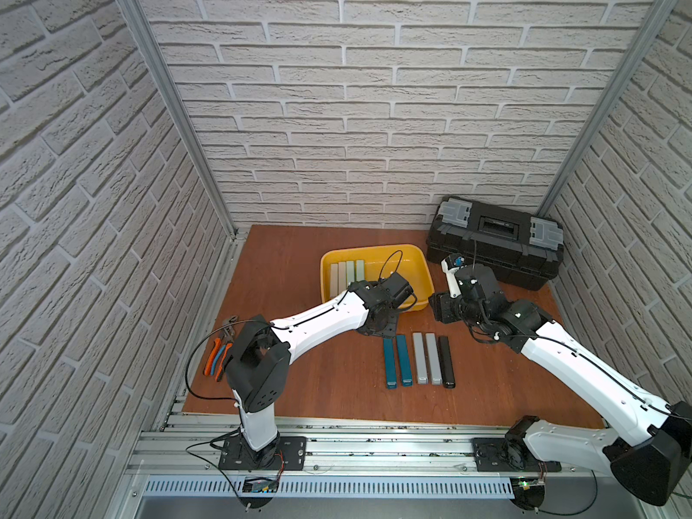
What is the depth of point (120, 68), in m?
0.697
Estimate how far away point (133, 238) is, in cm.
73.7
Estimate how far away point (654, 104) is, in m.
0.735
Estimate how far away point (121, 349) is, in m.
0.710
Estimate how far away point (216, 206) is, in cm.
113.2
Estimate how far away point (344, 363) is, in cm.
90.2
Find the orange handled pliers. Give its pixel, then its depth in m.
(217, 342), 0.921 m
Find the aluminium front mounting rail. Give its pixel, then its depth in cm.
(438, 449), 77.1 cm
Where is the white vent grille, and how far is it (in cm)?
(486, 488), 71.9 cm
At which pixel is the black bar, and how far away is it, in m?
(448, 379), 0.858 m
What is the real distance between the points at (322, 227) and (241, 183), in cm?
33.3
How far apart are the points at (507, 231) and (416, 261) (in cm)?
30.3
